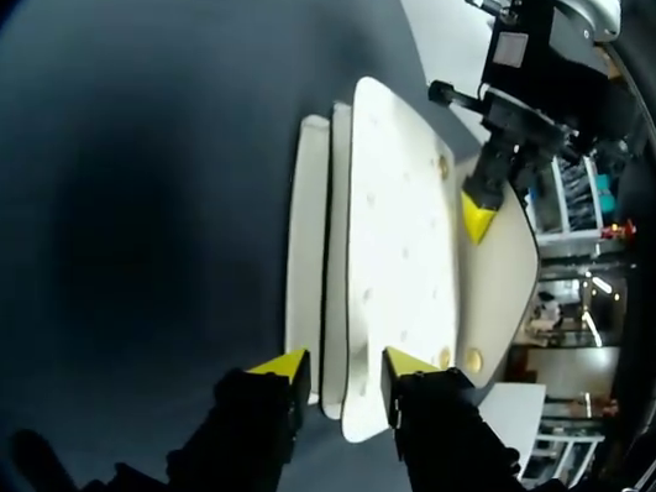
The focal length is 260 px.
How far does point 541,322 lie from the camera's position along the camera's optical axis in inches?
124.76

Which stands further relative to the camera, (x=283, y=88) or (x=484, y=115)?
(x=283, y=88)

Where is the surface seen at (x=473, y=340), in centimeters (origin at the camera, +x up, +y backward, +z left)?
(-7.5, -17.5, -11.4)

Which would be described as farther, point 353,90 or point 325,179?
point 353,90

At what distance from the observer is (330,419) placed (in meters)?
0.166

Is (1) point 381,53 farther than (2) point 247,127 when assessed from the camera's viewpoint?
Yes

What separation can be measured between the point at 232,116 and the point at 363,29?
9.80 inches

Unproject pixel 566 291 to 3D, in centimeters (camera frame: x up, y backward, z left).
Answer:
(-65.6, -266.6, -353.9)

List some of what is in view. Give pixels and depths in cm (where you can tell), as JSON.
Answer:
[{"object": "white studded bag", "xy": [399, 229]}, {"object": "dark table", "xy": [122, 192], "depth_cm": 9.8}]

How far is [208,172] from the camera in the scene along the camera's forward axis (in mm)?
130

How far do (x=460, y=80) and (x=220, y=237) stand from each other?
1.375ft

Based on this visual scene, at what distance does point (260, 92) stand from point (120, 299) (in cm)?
15.1

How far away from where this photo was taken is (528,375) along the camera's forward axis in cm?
288.0

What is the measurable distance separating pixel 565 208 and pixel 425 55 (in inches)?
87.69

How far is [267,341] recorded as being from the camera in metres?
0.144

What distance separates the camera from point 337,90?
20.4 centimetres

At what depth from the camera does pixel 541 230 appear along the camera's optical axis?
76.26 inches

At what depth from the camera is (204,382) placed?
0.115 m
